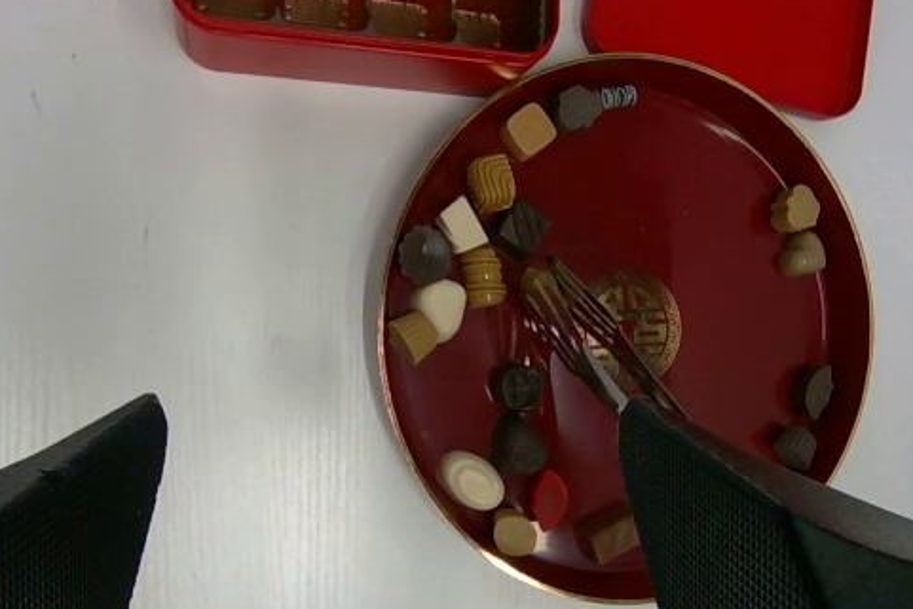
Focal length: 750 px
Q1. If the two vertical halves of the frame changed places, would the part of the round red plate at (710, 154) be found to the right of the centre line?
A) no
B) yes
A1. A)

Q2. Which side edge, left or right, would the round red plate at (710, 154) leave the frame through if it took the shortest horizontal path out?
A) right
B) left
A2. A)

